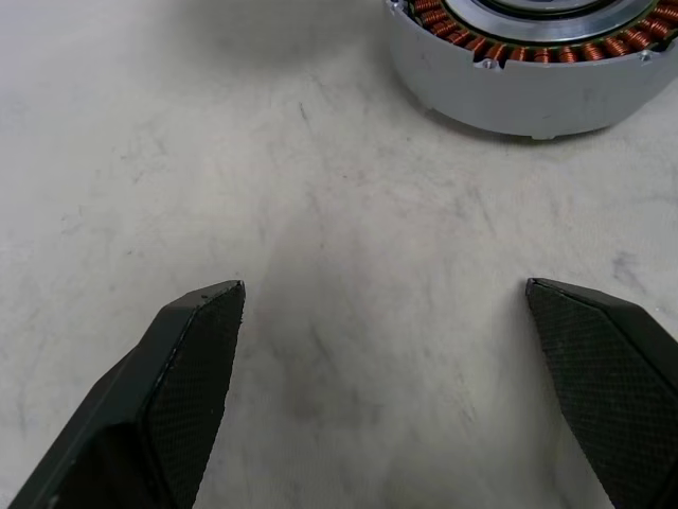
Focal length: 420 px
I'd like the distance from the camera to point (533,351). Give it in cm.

7.9 cm

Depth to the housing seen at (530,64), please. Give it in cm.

7.6 cm

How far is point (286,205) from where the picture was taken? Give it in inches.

4.2 in

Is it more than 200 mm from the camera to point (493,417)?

No

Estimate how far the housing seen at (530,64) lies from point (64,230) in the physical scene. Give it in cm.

12.2 cm

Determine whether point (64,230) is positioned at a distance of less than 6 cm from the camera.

No

